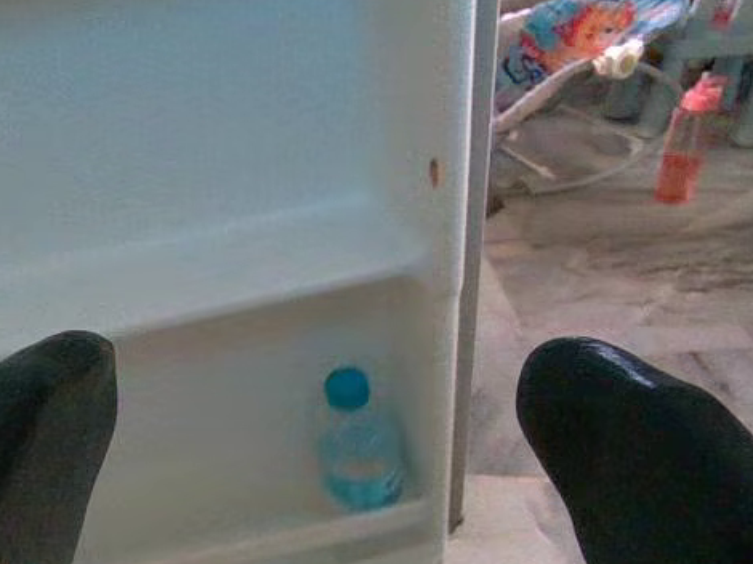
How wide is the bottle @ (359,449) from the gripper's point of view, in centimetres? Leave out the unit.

5.7

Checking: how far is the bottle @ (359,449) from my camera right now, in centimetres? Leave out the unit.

46.9

